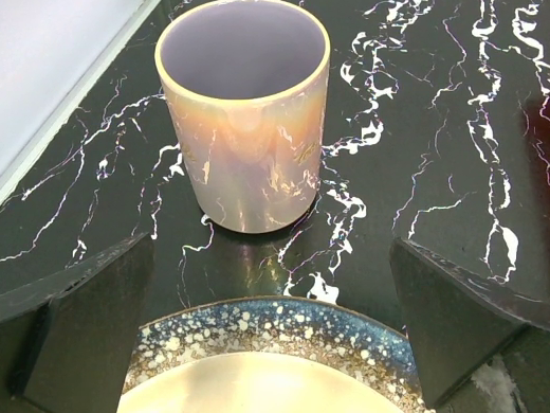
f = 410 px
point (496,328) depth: 8 cm
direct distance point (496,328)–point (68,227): 27 cm
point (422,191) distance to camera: 29 cm
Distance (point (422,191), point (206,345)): 18 cm
